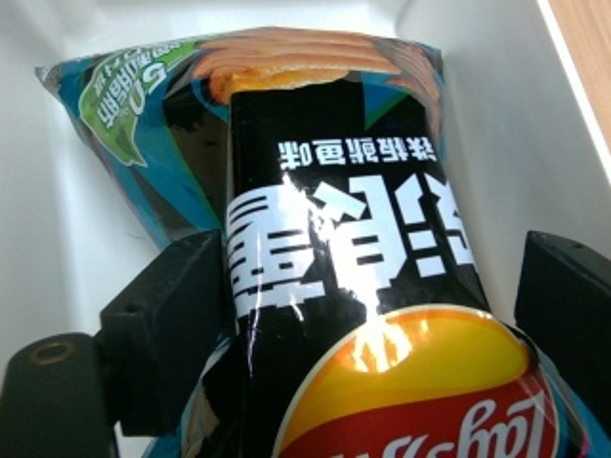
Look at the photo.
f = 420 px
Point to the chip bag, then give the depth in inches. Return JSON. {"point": [314, 189], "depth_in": 3.2}
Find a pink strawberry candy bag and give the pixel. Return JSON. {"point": null}
